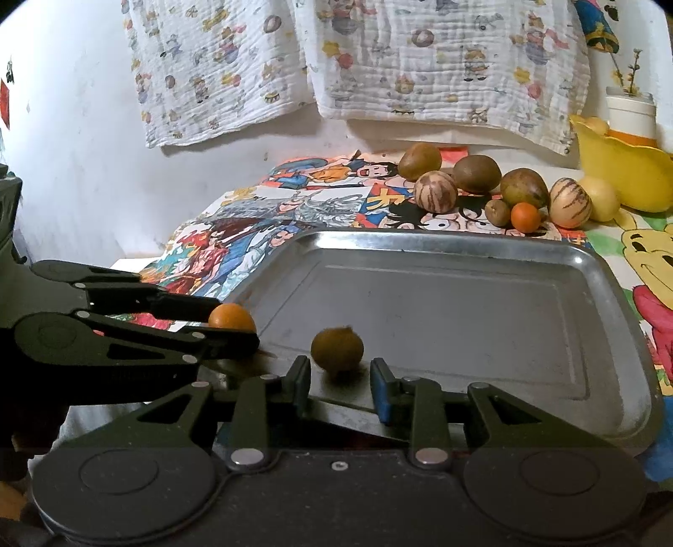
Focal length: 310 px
| the surface at x=480, y=401 depth estimate | 0.077 metres |
| the surface at x=223, y=534 depth estimate | 0.034 metres |
| the surface at x=552, y=145 camera range | 0.384 metres |
| range to the surface at x=128, y=110 | 0.625 metres |
| depth reading for the surface at x=446, y=153 | 0.484 metres |
| the surface at x=499, y=56 camera range | 0.331 metres |
| measured distance the surface at x=480, y=401 to the surface at x=223, y=534 | 0.071 metres |
